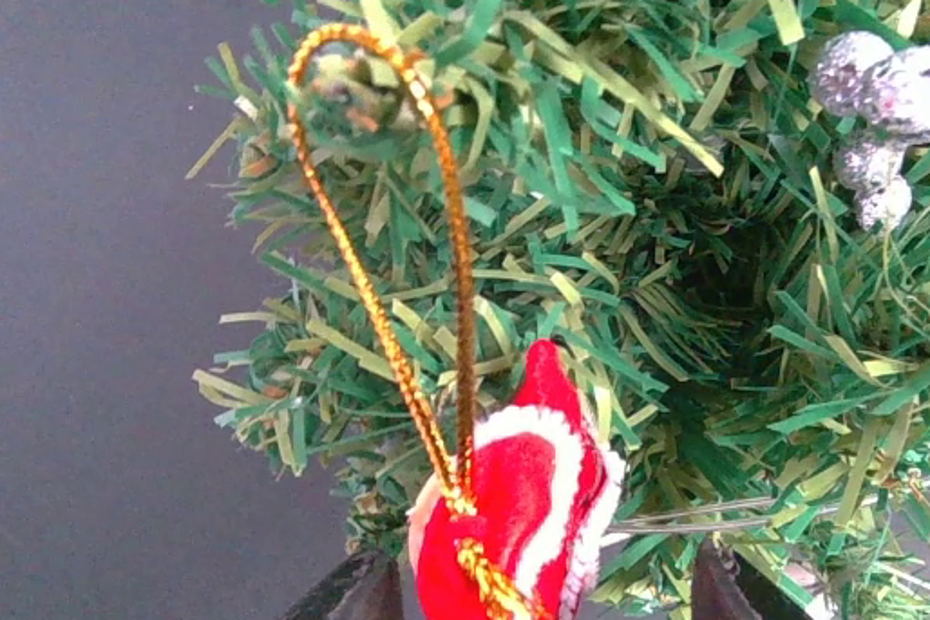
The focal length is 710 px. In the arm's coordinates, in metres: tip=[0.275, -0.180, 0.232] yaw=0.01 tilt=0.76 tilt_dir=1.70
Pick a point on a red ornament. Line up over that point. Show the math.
Red ornament: at (547, 483)
Where the gripper would land: (552, 584)
Error right in the image ≈ 0.002 m
Error up in the image ≈ 0.011 m
Image right, in the arm's axes = (cos(yaw), sin(yaw)) = (cos(0.01), sin(0.01)) = (1.000, 0.010)
Image up, in the arm's axes = (-sin(yaw), cos(yaw)) = (-0.010, 1.000)
Move = error right · image right + error up · image up = 0.002 · (1.000, 0.010) + 0.011 · (-0.010, 1.000) = (0.002, 0.011) m
Goal = tip + move = (0.275, -0.180) + (0.002, 0.011) = (0.277, -0.169) m
Distance to move = √(0.002² + 0.011²) = 0.011 m
Lined up before the move (within 0.02 m)? 0.011 < 0.02, so yes
